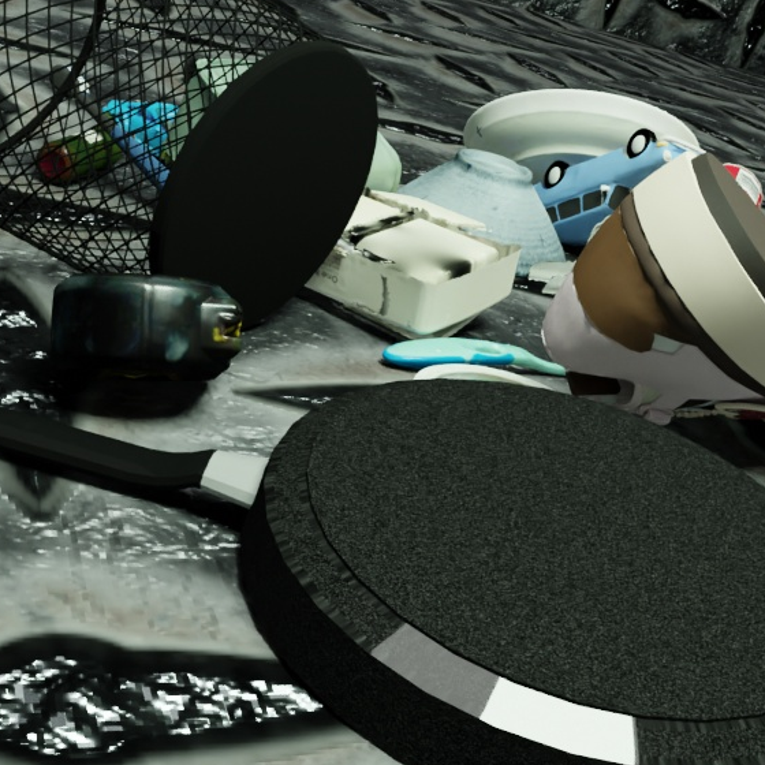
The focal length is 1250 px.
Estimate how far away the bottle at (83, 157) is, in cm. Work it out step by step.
Edge pixels: (37, 173), (118, 145)
Real size ≈ 5.2 cm
Size in pixels = √((118 − 37)² + (173 − 145)²) = 86 px
Depth = focal length × real size / size in pixels = 1250 × 5.2 / 86 = 75.6 cm
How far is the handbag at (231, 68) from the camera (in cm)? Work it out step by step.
Edge pixels: (171, 128), (402, 166)
Real size ≈ 14.7 cm
Size in pixels = √((402 − 171)² + (166 − 128)²) = 234 px
Depth = focal length × real size / size in pixels = 1250 × 14.7 / 234 = 78.5 cm
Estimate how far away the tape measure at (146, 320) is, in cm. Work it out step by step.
Edge pixels: (51, 320), (241, 332)
Real size ≈ 7.5 cm
Size in pixels = √((241 − 51)² + (332 − 320)²) = 190 px
Depth = focal length × real size / size in pixels = 1250 × 7.5 / 190 = 49.3 cm
